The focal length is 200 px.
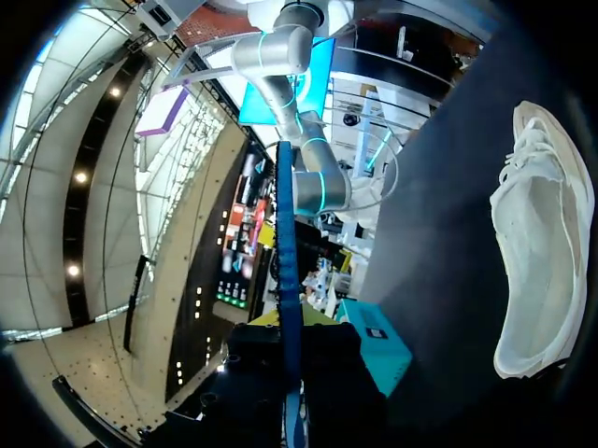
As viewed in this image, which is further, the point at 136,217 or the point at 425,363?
the point at 136,217

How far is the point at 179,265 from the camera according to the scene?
5.186 m

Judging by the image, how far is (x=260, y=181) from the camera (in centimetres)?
646.1

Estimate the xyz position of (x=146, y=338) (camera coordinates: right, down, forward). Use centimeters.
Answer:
(-474.4, 345.7, 412.6)

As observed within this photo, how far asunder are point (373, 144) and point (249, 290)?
594.2 cm

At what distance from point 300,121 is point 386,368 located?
2.367 feet

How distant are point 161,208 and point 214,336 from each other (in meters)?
5.345

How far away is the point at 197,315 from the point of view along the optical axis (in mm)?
5887

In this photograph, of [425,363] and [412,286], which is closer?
[425,363]

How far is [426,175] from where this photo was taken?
46.7 centimetres

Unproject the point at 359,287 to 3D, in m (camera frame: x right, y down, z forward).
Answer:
(0.811, 0.773, 2.409)

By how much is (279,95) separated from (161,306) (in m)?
6.524

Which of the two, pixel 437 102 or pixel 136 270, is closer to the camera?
pixel 437 102

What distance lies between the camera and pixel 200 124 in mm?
4451

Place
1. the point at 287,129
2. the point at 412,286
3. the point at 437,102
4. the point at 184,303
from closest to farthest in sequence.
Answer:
1. the point at 412,286
2. the point at 287,129
3. the point at 437,102
4. the point at 184,303

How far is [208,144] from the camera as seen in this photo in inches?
197.83

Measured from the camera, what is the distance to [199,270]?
5.823 metres

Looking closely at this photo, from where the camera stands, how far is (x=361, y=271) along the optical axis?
242.7cm

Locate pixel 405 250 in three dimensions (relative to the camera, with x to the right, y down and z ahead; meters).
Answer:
(0.331, 0.067, 0.539)

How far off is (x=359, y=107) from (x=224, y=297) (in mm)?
7058

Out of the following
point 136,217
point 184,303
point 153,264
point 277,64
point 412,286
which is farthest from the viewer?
point 184,303

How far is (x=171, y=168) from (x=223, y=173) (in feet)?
5.996

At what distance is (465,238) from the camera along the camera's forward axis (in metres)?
0.261
